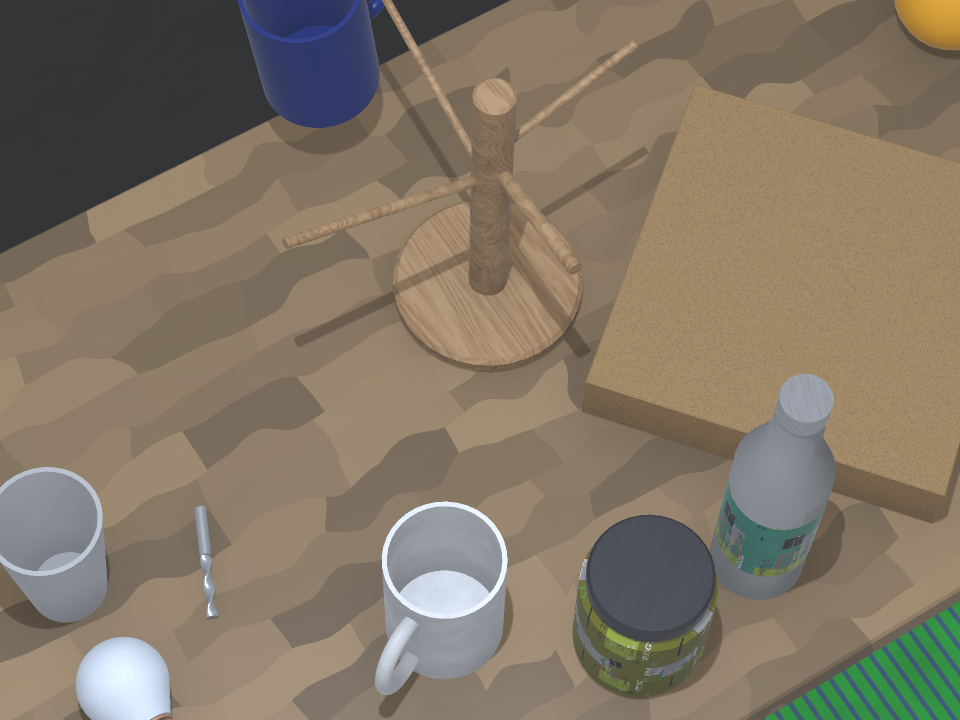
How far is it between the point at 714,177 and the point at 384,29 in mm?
488

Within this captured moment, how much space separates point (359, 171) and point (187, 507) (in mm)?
273

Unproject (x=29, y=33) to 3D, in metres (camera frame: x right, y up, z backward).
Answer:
(-0.327, 0.237, -1.720)

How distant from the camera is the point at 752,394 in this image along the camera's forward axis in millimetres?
1512

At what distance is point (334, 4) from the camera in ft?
5.176

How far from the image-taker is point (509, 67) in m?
1.675

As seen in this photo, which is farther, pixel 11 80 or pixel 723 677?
pixel 11 80

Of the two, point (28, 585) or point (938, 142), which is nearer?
point (28, 585)

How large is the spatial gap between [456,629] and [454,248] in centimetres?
30.7

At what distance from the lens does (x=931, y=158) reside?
62.71 inches

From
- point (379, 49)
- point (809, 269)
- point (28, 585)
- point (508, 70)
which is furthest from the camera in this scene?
point (379, 49)

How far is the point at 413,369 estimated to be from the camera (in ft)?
5.141

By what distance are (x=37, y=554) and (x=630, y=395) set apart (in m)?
0.387

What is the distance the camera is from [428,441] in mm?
1544

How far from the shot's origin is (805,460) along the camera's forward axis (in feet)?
4.406

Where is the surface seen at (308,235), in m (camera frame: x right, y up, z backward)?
(-0.101, 0.073, -1.390)

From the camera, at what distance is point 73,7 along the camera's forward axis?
172.4 cm

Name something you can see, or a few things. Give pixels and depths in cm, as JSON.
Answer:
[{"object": "jar", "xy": [644, 605], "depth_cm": 138.0}]
